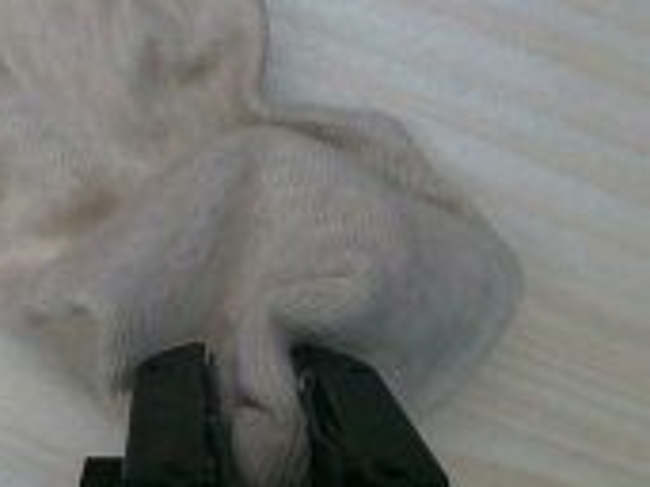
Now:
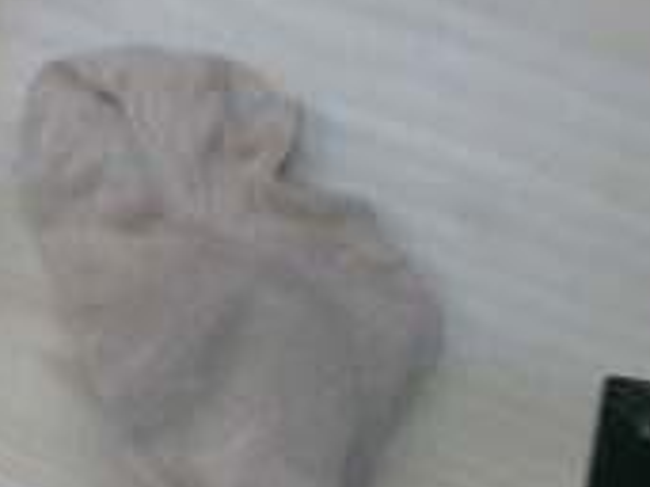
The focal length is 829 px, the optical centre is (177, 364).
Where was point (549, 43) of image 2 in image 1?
out of view
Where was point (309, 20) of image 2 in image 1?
out of view
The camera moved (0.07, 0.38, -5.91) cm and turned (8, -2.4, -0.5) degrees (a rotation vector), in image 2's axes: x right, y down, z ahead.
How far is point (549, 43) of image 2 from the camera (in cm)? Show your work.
In image 1: out of view, so can't triangulate
Depth ≈ 20.6 cm
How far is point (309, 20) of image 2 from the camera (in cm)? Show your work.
In image 1: out of view, so can't triangulate
Depth ≈ 20.8 cm
